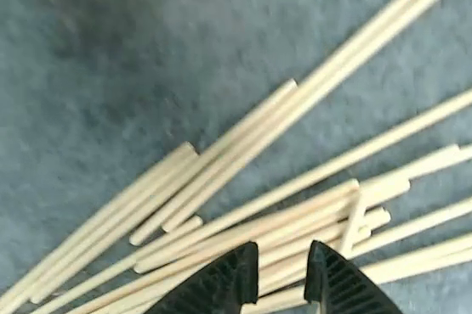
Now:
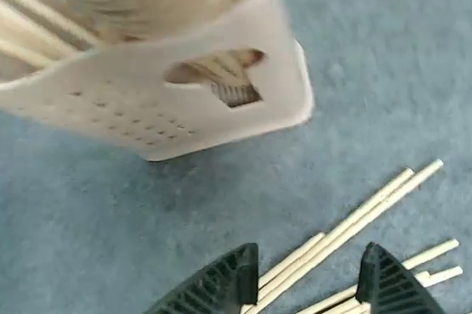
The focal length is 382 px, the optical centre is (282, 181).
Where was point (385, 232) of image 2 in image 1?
[387, 77]
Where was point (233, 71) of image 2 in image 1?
out of view
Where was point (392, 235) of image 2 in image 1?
[397, 79]
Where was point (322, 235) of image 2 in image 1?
[294, 85]
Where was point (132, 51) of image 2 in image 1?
out of view
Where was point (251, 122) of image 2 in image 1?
out of view
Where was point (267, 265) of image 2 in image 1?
[216, 130]
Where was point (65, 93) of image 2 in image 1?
out of view
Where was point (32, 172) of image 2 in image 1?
out of view
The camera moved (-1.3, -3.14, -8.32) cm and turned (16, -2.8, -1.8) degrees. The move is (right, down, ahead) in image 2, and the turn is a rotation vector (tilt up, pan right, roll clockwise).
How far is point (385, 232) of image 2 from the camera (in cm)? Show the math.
Same point in image 1: (387, 77)
Lens distortion: small
With the camera's turn undone = (387, 77) rotated by (-16, 2.8, 1.8) degrees = (405, 189)
Disparity in y = 189 − 232 = -43 px
Pixels from centre = 189 − 181 = 8 px
Depth = (focal length × move down − pixels from centre × move ahead) ÷ disparity = (382 × (-3.14) − 8 × (-8.32)) ÷ (-43) = (-1199.48 − (-66.56)) ÷ (-43) = -1132.92 ÷ (-43) = 26.3 cm
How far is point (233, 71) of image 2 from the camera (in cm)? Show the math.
Same point in image 1: out of view, so can't triangulate
Estimated depth ≈ 19.2 cm
